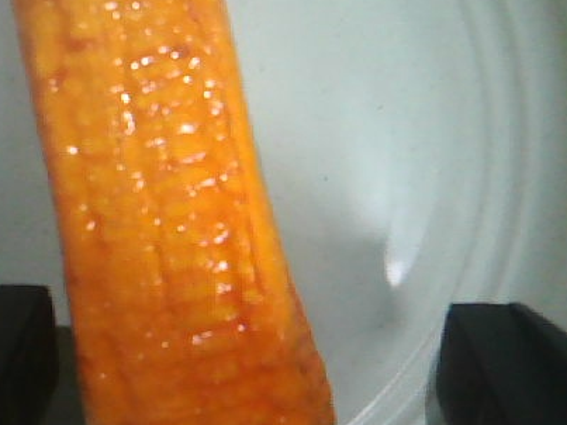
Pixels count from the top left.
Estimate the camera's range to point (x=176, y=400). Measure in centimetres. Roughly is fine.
10 centimetres
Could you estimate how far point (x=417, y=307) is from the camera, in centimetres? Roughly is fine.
15 centimetres
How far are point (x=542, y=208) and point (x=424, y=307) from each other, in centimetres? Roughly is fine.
3 centimetres
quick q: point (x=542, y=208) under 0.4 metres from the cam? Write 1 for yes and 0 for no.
1
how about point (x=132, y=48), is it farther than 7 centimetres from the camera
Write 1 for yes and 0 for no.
1
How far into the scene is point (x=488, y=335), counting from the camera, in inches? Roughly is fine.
4 inches
